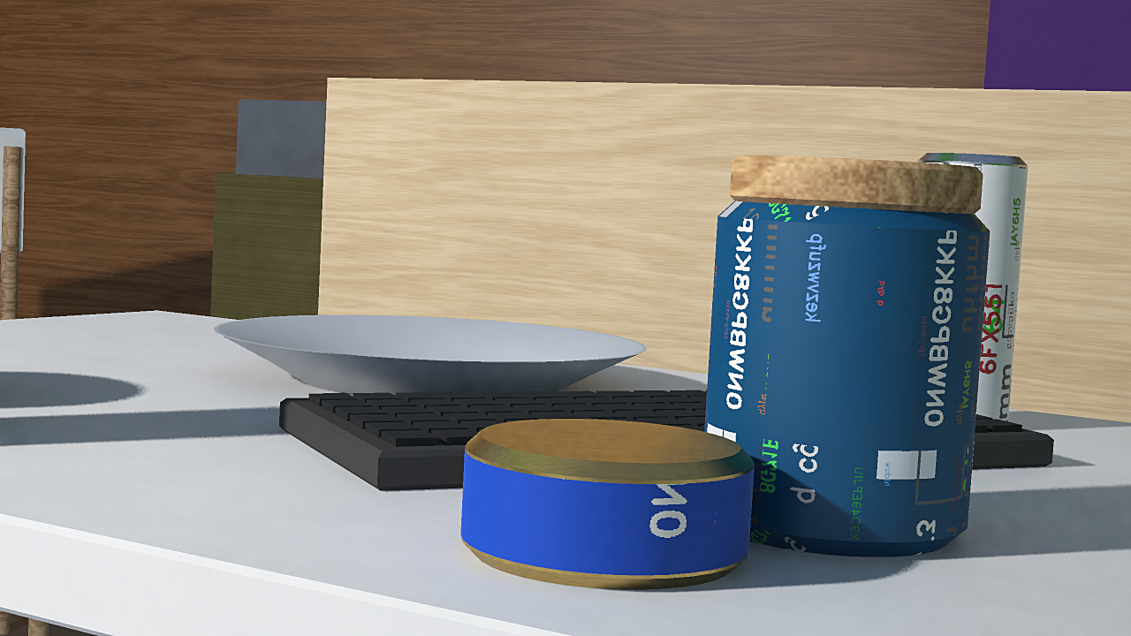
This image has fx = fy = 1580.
Let me know whether the plate located at x=428, y=345 is farther from the camera than 0.5 m. Reply YES or NO. YES
In this picture, how far from the camera is the surface at x=663, y=458? No need to be exact. 0.44 m
What is the distance between the camera and the can located at x=607, y=503? No need to be exact. 0.42 m
Find the depth of the jar located at x=850, y=349. No need to be exact. 0.47 m
Is the surface at x=492, y=5 more in the foreground than the surface at x=632, y=442? Reply YES or NO. NO
Do you think the surface at x=884, y=178 or the surface at x=1113, y=190 is closer to the camera? the surface at x=884, y=178
I want the depth gap: how far behind the surface at x=183, y=363 is the surface at x=219, y=3? No need to be exact. 2.55 m
